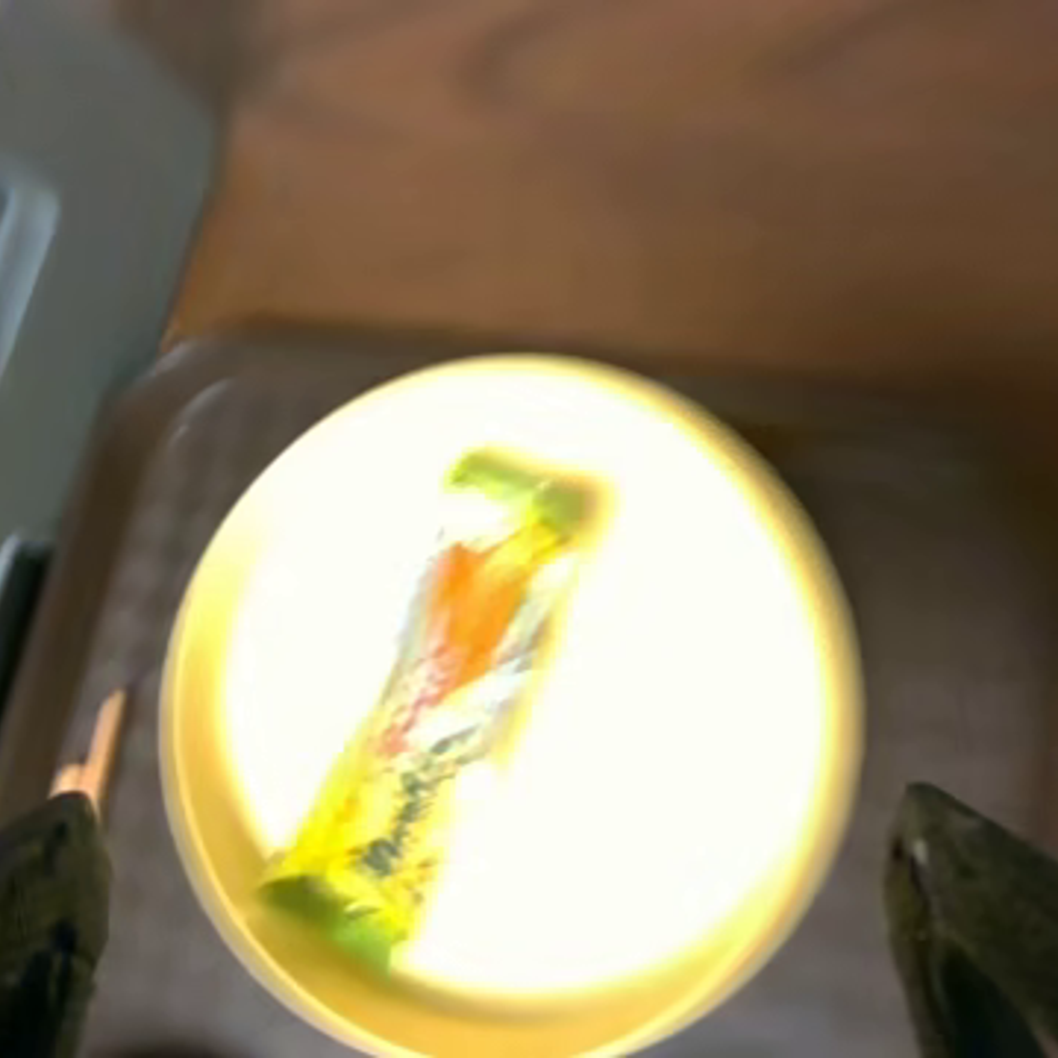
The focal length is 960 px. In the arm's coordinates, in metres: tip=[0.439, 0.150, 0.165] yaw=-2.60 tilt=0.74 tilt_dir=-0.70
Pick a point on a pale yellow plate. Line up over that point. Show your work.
Pale yellow plate: at (645, 839)
Spot straight below the gripper: (661, 819)
Error right in the picture ≈ -0.004 m
Error up in the picture ≈ -0.005 m
Picture right, in the arm's axes = (cos(yaw), sin(yaw)) = (cos(-2.60), sin(-2.60)) = (-0.857, -0.516)
Picture up, in the arm's axes = (-sin(yaw), cos(yaw)) = (0.516, -0.857)
Move = error right · picture right + error up · picture up = -0.004 · (-0.857, -0.516) + (-0.005) · (0.516, -0.857) = (0.001, 0.006) m
New position = tip + move = (0.439, 0.150) + (0.001, 0.006) = (0.440, 0.156) m
Length of the move = √(0.001² + 0.006²) = 0.006 m
Lined up to begin with (within 0.02 m)? 0.006 < 0.02, so yes
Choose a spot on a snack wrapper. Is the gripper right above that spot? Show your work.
Snack wrapper: at (351, 877)
Spot straight below the gripper: (661, 819)
Error right in the picture ≈ -0.083 m
Error up in the picture ≈ -0.016 m
Picture right, in the arm's axes = (cos(yaw), sin(yaw)) = (cos(-2.60), sin(-2.60)) = (-0.857, -0.516)
Picture up, in the arm's axes = (-sin(yaw), cos(yaw)) = (0.516, -0.857)
Move = error right · picture right + error up · picture up = -0.083 · (-0.857, -0.516) + (-0.016) · (0.516, -0.857) = (0.063, 0.057) m
New position = tip + move = (0.439, 0.150) + (0.063, 0.057) = (0.502, 0.207) m
Length of the move = √(0.063² + 0.057²) = 0.085 m
Lined up (within 0.02 m)? 0.085 ≥ 0.02, so no
